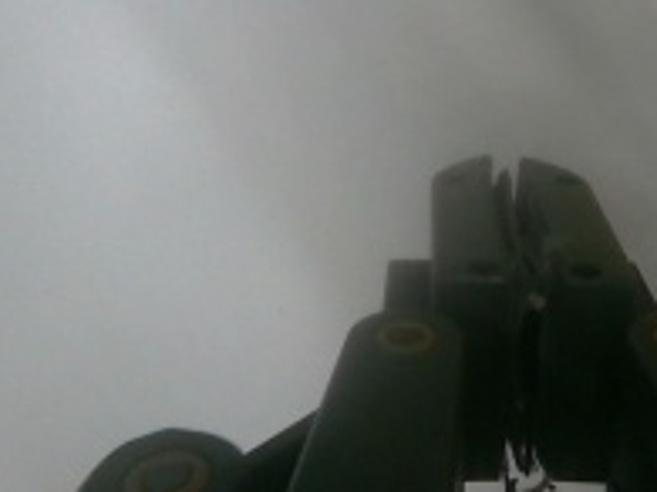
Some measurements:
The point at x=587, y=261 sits 7.7 cm from the camera.
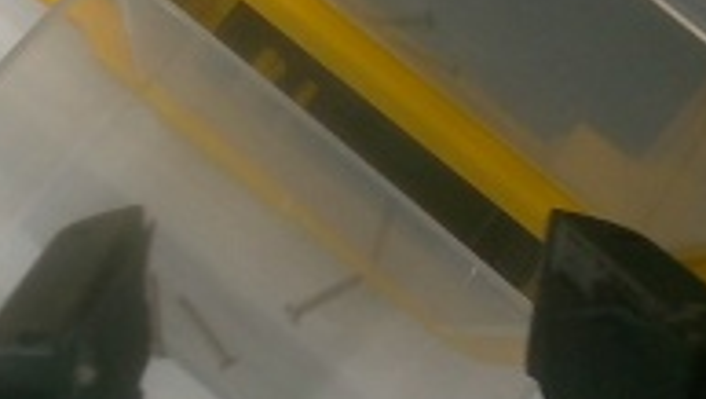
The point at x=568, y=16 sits 10.9 cm from the camera.
